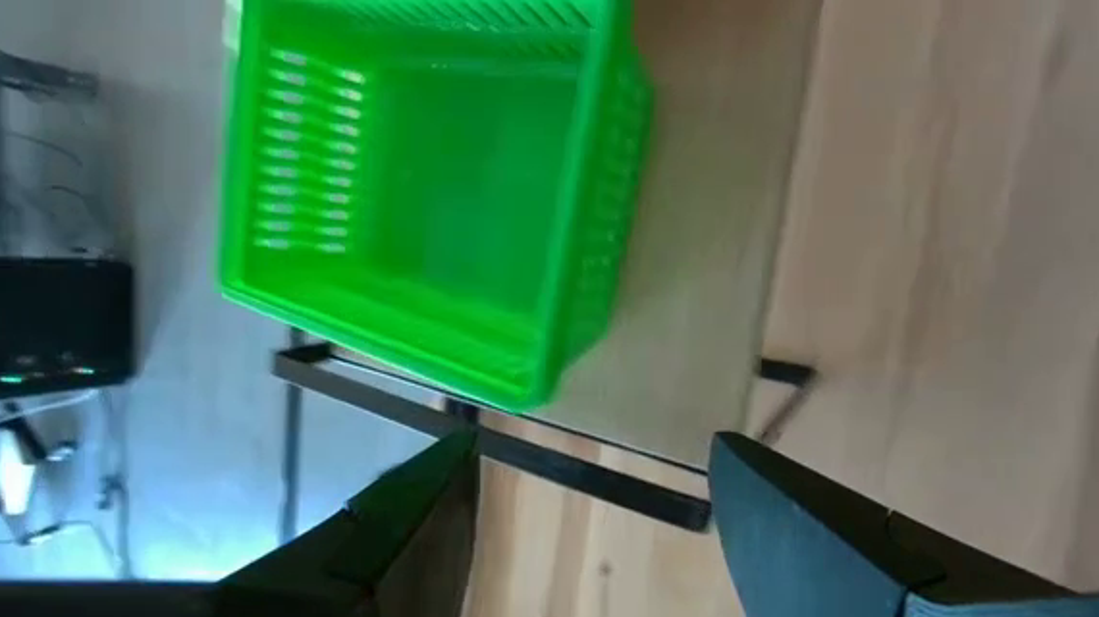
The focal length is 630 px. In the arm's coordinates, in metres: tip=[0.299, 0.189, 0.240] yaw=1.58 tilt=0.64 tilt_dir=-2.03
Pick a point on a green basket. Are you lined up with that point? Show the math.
Green basket: at (428, 186)
Going straight down, the gripper lands at: (844, 356)
Gap right in the image ≈ -0.129 m
Gap up in the image ≈ 0.076 m
Image right, in the arm's axes = (cos(yaw), sin(yaw)) = (cos(1.58), sin(1.58)) = (-0.009, 1.000)
Image up, in the arm's axes = (-sin(yaw), cos(yaw)) = (-1.000, -0.009)
Move = gap right × image right + gap up × image up = -0.129 × (-0.009, 1.000) + 0.076 × (-1.000, -0.009) = (-0.075, -0.130) m
Goal = tip + move = (0.299, 0.189) + (-0.075, -0.130) = (0.224, 0.059) m
Length of the move = √((-0.075)² + (-0.130)²) = 0.150 m
Lined up (within 0.02 m)? 0.150 ≥ 0.02, so no
